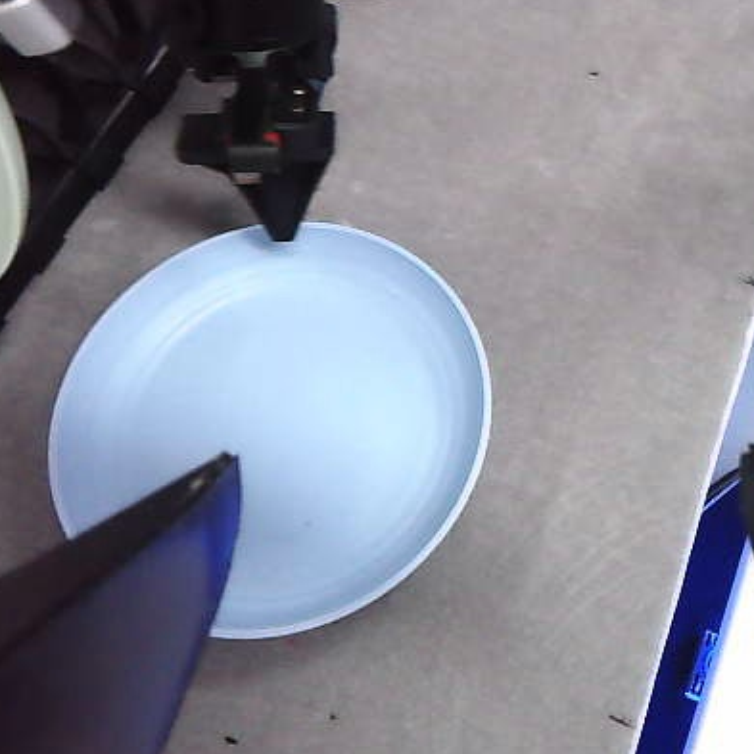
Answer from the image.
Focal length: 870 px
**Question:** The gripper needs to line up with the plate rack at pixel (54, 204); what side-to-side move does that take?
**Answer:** 0.231 metres left

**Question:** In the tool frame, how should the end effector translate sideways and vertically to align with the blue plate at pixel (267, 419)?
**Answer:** 0.108 metres left and 0.127 metres down

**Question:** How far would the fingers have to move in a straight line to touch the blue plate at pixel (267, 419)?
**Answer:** 0.306 metres

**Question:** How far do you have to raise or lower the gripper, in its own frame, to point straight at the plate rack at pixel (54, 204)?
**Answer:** 0.041 metres down

